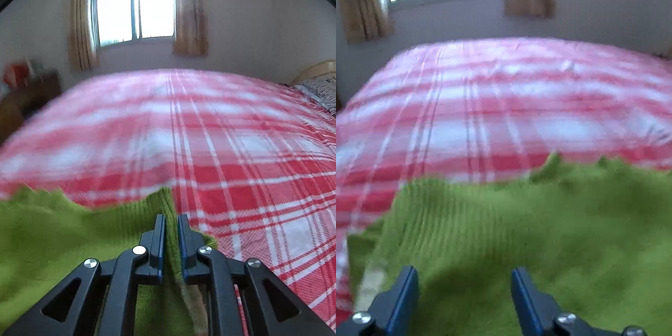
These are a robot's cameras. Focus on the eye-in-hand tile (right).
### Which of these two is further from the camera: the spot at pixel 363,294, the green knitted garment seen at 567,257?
the green knitted garment seen at 567,257

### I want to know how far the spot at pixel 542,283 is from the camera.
142 millimetres

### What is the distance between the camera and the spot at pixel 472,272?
137 millimetres

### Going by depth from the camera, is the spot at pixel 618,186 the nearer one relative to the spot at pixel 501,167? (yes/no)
yes

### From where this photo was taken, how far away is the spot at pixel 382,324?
62 millimetres

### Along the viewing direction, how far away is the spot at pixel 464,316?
118 millimetres

